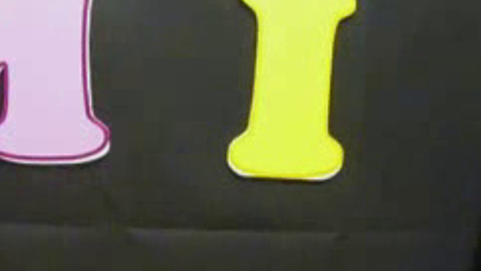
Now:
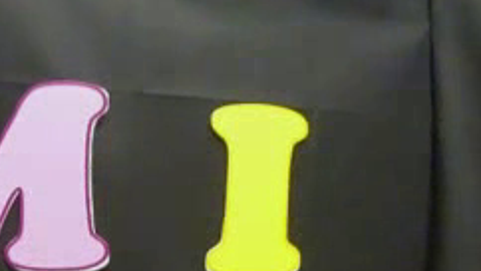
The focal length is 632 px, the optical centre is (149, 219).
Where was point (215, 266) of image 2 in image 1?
[239, 159]
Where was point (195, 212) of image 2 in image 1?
[216, 93]
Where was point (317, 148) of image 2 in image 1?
[366, 26]
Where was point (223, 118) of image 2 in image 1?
out of view
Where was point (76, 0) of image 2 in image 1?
out of view
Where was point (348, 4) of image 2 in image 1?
out of view
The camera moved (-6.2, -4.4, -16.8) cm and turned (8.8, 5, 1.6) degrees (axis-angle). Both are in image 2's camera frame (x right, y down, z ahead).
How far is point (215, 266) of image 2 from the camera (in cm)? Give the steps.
Same point in image 1: (239, 159)
Lens distortion: too large to triangulate
Depth by eye ≈ 103.8 cm
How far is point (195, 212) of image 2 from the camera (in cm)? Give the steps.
Same point in image 1: (216, 93)
Lens distortion: too large to triangulate
Depth by eye ≈ 103.1 cm
